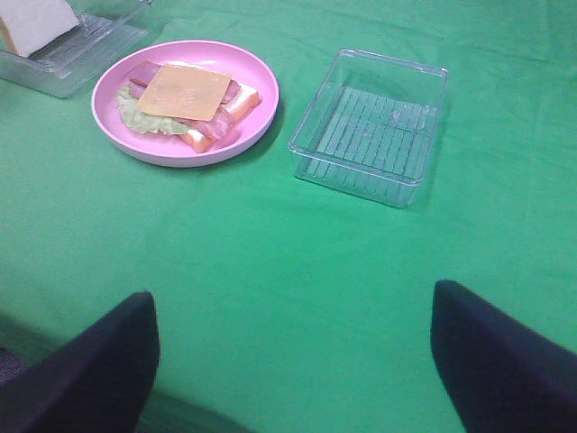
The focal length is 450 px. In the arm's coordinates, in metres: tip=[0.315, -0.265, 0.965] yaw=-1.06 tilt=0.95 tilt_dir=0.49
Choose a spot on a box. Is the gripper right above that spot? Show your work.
Box: pixel (369, 125)
Where the gripper would land: (270, 431)
Gap right in the image: about 0.113 m
Gap up in the image: about 0.322 m
Image right, in the arm's axes = (cos(yaw), sin(yaw)) = (cos(-1.06), sin(-1.06)) = (0.489, -0.872)
Image up, in the arm's axes = (-sin(yaw), cos(yaw)) = (0.872, 0.489)
Move = gap right * image right + gap up * image up = 0.113 * (0.489, -0.872) + 0.322 * (0.872, 0.489) = (0.336, 0.059) m
Target = tip + move = (0.315, -0.265) + (0.336, 0.059) = (0.651, -0.206) m
Distance to move = sqrt(0.336^2 + 0.059^2) = 0.341 m
Lined up (within 0.02 m)? 0.341 >= 0.02, so no
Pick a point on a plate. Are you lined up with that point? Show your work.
Plate: pixel (107, 125)
Where the gripper would land: (270, 431)
Gap right in the image: about -0.176 m
Gap up in the image: about 0.293 m
Image right, in the arm's axes = (cos(yaw), sin(yaw)) = (cos(-1.06), sin(-1.06)) = (0.489, -0.872)
Image up, in the arm's axes = (-sin(yaw), cos(yaw)) = (0.872, 0.489)
Move = gap right * image right + gap up * image up = -0.176 * (0.489, -0.872) + 0.293 * (0.872, 0.489) = (0.169, 0.297) m
Target = tip + move = (0.315, -0.265) + (0.169, 0.297) = (0.484, 0.032) m
Distance to move = sqrt(0.169^2 + 0.297^2) = 0.342 m
Lined up (within 0.02 m)? 0.342 >= 0.02, so no
